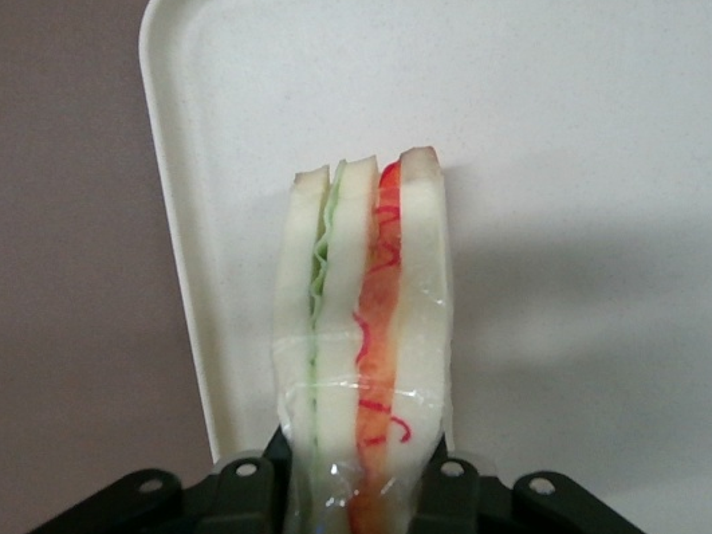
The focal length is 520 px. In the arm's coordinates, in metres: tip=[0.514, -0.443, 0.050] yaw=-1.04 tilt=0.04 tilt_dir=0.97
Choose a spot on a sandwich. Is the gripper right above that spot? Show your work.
Sandwich: pixel (365, 361)
Spot straight below the gripper: (367, 427)
Offset right in the picture: about 0.003 m
Offset up in the picture: about 0.032 m
Picture right, in the arm's axes = (cos(yaw), sin(yaw)) = (cos(-1.04), sin(-1.04)) = (0.506, -0.862)
Picture up, in the arm's axes = (-sin(yaw), cos(yaw)) = (0.862, 0.506)
Move = offset right * picture right + offset up * picture up = 0.003 * (0.506, -0.862) + 0.032 * (0.862, 0.506) = (0.029, 0.014) m
New position = tip + move = (0.514, -0.443) + (0.029, 0.014) = (0.543, -0.429) m
Distance to move = sqrt(0.029^2 + 0.014^2) = 0.032 m
Lined up (within 0.02 m)? 0.032 >= 0.02, so no
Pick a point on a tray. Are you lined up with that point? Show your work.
Tray: pixel (617, 133)
Spot straight below the gripper: (367, 427)
Offset right in the picture: about 0.092 m
Offset up in the picture: about 0.095 m
Picture right, in the arm's axes = (cos(yaw), sin(yaw)) = (cos(-1.04), sin(-1.04)) = (0.506, -0.862)
Picture up, in the arm's axes = (-sin(yaw), cos(yaw)) = (0.862, 0.506)
Move = offset right * picture right + offset up * picture up = 0.092 * (0.506, -0.862) + 0.095 * (0.862, 0.506) = (0.128, -0.031) m
New position = tip + move = (0.514, -0.443) + (0.128, -0.031) = (0.642, -0.474) m
Distance to move = sqrt(0.128^2 + (-0.031)^2) = 0.132 m
Lined up (within 0.02 m)? 0.132 >= 0.02, so no
